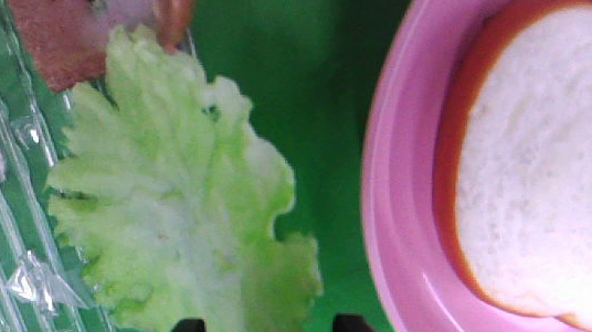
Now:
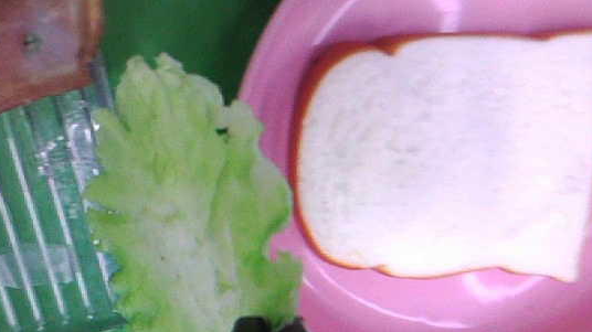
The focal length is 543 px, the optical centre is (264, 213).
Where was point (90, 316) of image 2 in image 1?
out of view
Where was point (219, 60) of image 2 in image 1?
[347, 17]
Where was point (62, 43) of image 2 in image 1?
out of view
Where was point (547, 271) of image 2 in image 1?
out of view
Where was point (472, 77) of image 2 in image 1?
out of view
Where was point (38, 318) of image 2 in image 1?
out of view
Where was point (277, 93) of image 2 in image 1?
[433, 66]
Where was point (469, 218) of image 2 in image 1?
out of view
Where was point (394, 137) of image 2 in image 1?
out of view
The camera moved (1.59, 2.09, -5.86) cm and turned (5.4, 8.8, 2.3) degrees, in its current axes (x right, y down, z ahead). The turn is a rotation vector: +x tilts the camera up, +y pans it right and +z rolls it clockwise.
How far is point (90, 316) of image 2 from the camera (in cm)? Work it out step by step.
In image 1: out of view, so can't triangulate
Depth ≈ 24.9 cm
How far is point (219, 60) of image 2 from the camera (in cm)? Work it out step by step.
In image 1: (347, 17)
Lens distortion: small
Without the rotation = (347, 17) rotated by (-5.4, -8.8, -2.3) degrees = (255, 73)
Parallax in x = 255 - 219 = 36 px
Pixels from centre = 255 - 264 = -9 px
Depth = (focal length · move right - pixels from centre · move ahead) / parallax = (543 · 1.59 - (-9) · (-5.86)) / 36 = (863.37 - 52.74) / 36 = 810.63 / 36 = 22.5 cm
